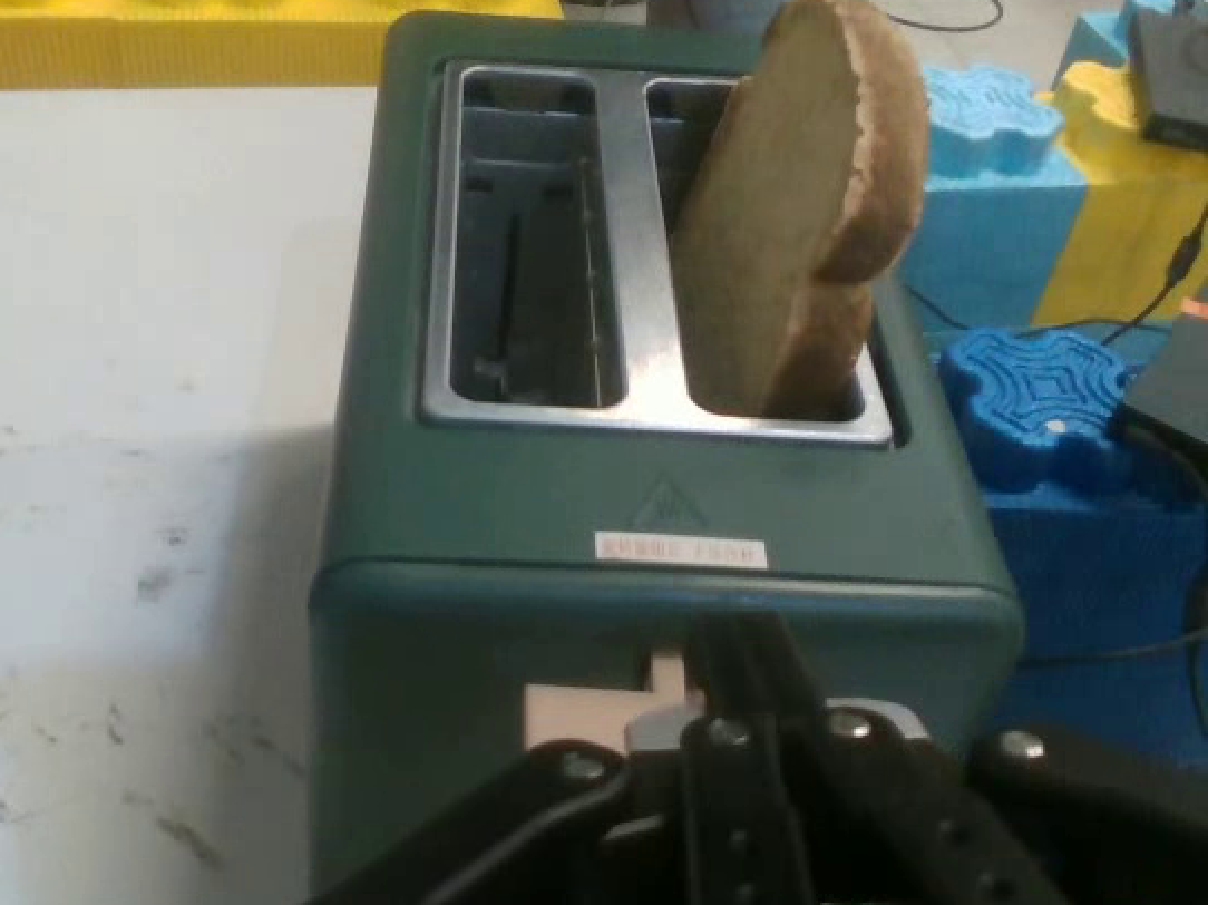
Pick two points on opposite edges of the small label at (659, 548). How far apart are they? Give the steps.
Physical size ≈ 2.9 cm
Edges: (595, 545), (764, 555)
Size in the image = √((764 − 595)² + (555 − 545)²) = 169 px
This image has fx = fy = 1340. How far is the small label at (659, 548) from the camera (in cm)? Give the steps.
Depth = focal length × physical size / size in the image = 1340 × 2.9 / 169 = 23.0 cm
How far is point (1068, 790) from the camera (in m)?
0.132
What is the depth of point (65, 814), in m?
0.359
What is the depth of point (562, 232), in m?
0.375
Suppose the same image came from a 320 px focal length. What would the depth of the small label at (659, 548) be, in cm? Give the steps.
Depth = focal length × physical size / size in the image = 320 × 2.9 / 169 = 5.5 cm
